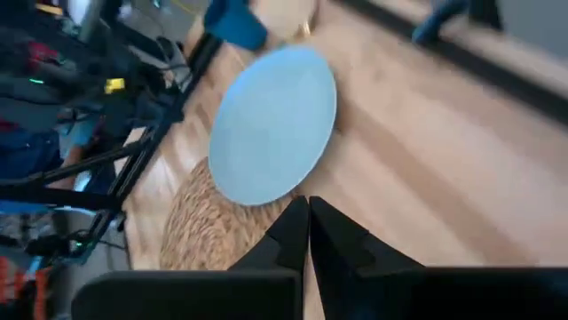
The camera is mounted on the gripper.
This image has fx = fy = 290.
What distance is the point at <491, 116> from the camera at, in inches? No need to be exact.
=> From the viewpoint of this photo, the point at <491, 116> is 11 inches away.
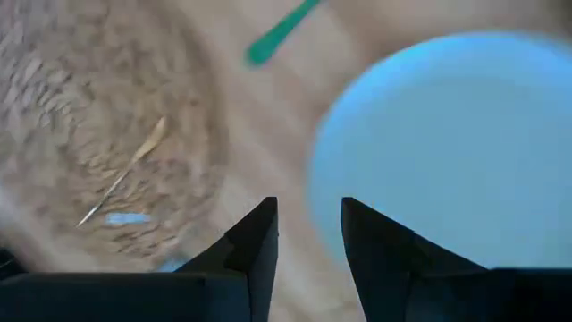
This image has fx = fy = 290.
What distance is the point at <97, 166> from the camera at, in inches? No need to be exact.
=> From the viewpoint of this photo, the point at <97, 166> is 14 inches away.
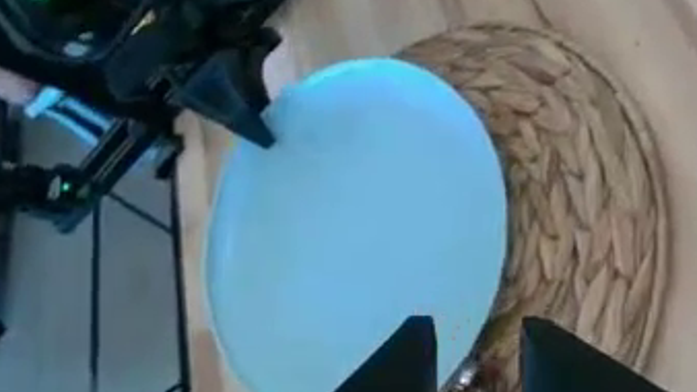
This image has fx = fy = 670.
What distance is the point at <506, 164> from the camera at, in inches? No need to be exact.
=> From the viewpoint of this photo, the point at <506, 164> is 17 inches away.
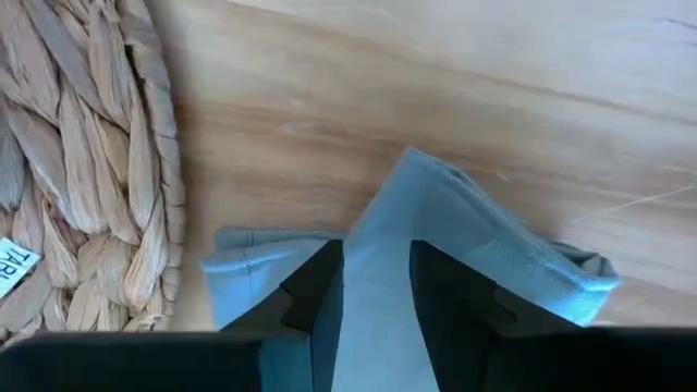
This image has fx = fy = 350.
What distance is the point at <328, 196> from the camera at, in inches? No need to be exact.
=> From the viewpoint of this photo, the point at <328, 196> is 5 inches away.
